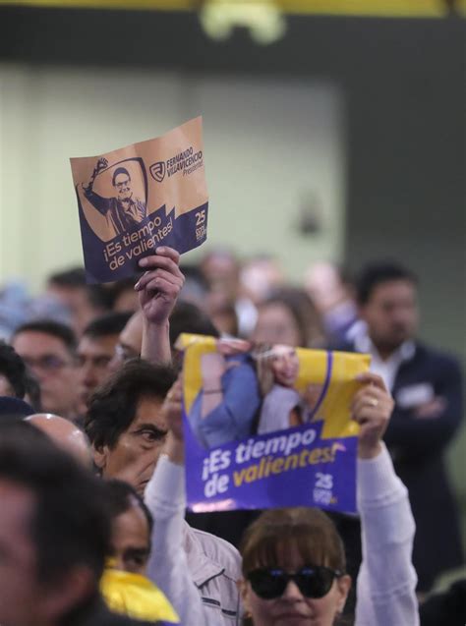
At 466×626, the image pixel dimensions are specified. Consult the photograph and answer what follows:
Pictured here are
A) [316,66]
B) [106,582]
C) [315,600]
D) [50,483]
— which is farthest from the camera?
[316,66]

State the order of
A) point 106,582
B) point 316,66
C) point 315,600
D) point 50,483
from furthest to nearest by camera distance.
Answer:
point 316,66, point 315,600, point 106,582, point 50,483

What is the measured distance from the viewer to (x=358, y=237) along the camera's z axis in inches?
1339

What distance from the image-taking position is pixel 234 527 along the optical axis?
8.74 meters

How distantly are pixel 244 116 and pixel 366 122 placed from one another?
1.37m

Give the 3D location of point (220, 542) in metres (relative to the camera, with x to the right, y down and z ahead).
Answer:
(-0.03, 0.52, 7.34)

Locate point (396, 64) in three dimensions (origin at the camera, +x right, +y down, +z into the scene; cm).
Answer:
(167, -253, 3293)

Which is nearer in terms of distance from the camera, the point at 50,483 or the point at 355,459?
the point at 50,483

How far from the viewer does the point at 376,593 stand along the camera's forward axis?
674 cm

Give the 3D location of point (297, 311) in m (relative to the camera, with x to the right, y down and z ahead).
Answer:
(0.33, -0.01, 16.58)

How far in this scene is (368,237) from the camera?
33.9 metres

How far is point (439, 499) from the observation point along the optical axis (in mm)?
14516

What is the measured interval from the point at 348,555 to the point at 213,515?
395mm

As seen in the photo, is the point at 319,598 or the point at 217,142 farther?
the point at 217,142

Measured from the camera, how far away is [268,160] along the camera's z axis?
34.9 meters

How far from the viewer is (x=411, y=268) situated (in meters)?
33.8

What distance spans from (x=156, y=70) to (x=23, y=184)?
1843 millimetres

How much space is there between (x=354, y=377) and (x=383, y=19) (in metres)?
25.2

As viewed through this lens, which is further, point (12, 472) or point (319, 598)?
point (319, 598)

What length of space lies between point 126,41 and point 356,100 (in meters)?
2.63

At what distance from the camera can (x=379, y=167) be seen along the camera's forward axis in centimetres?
3371

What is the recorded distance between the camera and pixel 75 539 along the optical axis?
14.2 feet

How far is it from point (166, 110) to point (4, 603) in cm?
2908
